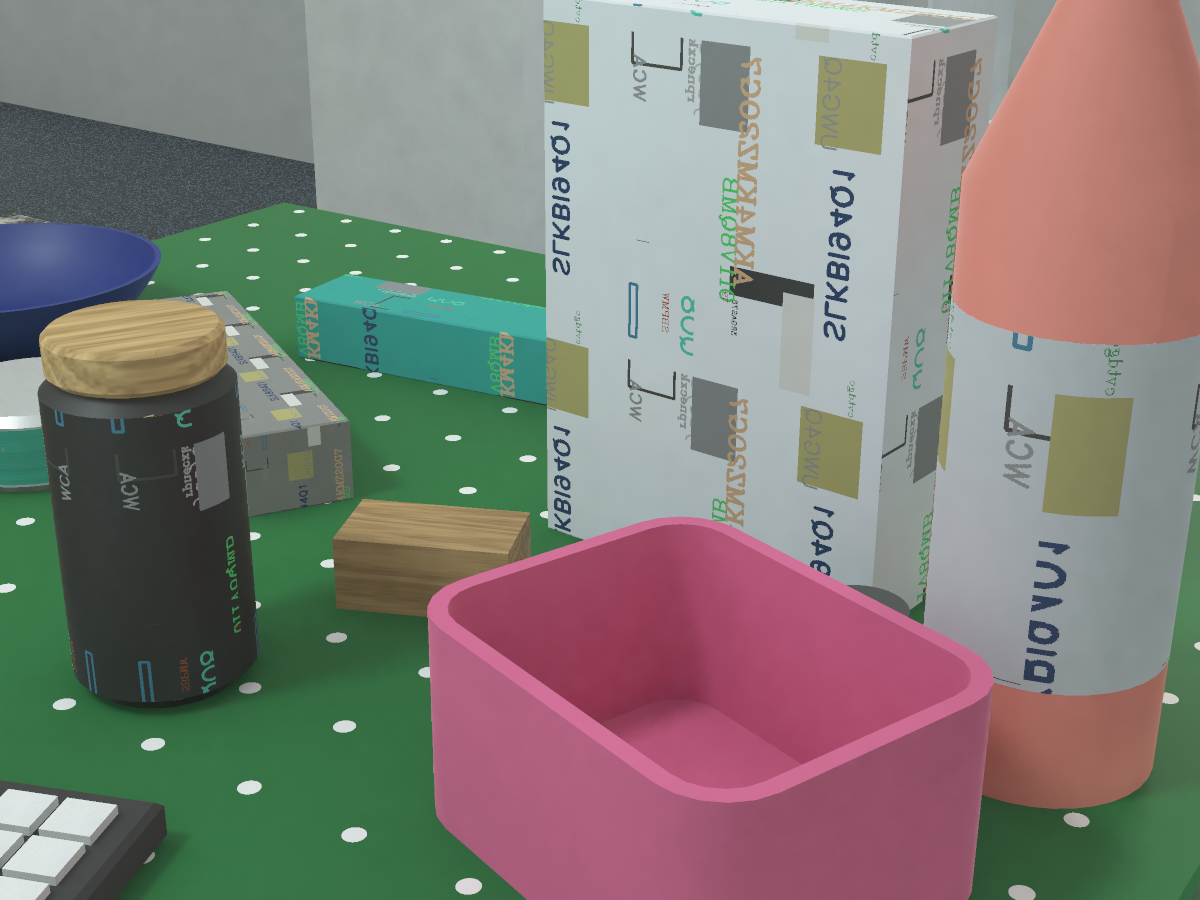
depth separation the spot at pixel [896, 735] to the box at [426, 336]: 424 mm.
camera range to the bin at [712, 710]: 573 mm.
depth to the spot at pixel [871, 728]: 512 mm.
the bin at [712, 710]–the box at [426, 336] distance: 345 mm.
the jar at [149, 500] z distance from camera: 543 mm.
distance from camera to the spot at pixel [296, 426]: 716 mm.
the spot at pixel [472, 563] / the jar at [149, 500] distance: 130 mm.
